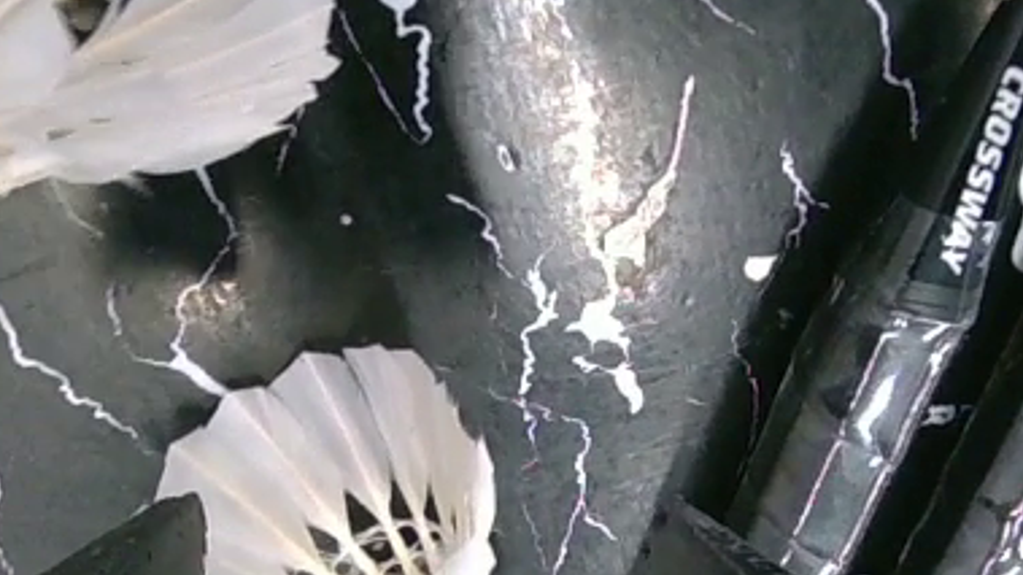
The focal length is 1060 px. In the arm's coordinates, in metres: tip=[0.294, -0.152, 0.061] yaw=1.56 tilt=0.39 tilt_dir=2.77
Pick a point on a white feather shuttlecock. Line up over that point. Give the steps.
White feather shuttlecock: at (341, 538)
Where the gripper would land: (390, 369)
Gap right in the image ≈ -0.010 m
Gap up in the image ≈ -0.026 m
Image right, in the arm's axes = (cos(yaw), sin(yaw)) = (cos(1.56), sin(1.56)) = (0.011, 1.000)
Image up, in the arm's axes = (-sin(yaw), cos(yaw)) = (-1.000, 0.011)
Move = gap right × image right + gap up × image up = -0.010 × (0.011, 1.000) + (-0.026) × (-1.000, 0.011) = (0.026, -0.010) m
New position = tip + move = (0.294, -0.152) + (0.026, -0.010) = (0.320, -0.162) m
Distance to move = √(0.026² + (-0.010)²) = 0.028 m
Lined up already (within 0.02 m)? 0.028 ≥ 0.02, so no
